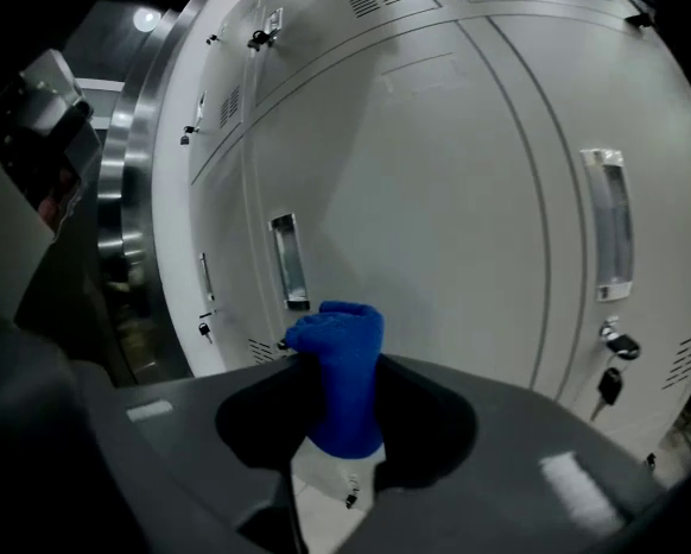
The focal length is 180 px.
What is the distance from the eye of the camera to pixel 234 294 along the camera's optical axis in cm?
28.1

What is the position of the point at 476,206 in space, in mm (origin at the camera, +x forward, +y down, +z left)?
(101, -47, -90)

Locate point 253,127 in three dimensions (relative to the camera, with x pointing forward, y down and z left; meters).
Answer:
(0.186, -0.205, 0.128)

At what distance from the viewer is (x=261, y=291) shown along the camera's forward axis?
9.28 inches

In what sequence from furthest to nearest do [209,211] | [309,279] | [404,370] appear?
[209,211] > [309,279] > [404,370]

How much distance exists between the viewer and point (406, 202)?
124mm

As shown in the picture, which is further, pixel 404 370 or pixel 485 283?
pixel 485 283

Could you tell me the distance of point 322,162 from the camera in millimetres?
150

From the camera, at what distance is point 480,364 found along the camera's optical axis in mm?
120

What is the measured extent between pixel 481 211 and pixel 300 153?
0.171 m

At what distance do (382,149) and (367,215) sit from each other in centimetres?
5.6

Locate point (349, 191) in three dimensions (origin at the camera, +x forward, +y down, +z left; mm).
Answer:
(144, -73, -4)

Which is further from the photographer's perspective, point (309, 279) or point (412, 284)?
point (309, 279)

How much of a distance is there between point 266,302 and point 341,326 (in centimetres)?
17.5

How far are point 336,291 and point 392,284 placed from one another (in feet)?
0.183

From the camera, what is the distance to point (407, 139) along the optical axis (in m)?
0.111

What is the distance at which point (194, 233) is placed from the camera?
35.1cm

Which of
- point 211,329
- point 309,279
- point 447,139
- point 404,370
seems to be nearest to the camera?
point 404,370

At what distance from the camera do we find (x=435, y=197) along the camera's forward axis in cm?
11.3

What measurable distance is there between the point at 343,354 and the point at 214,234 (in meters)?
0.334

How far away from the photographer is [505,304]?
0.341 feet

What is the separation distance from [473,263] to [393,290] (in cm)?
6.4
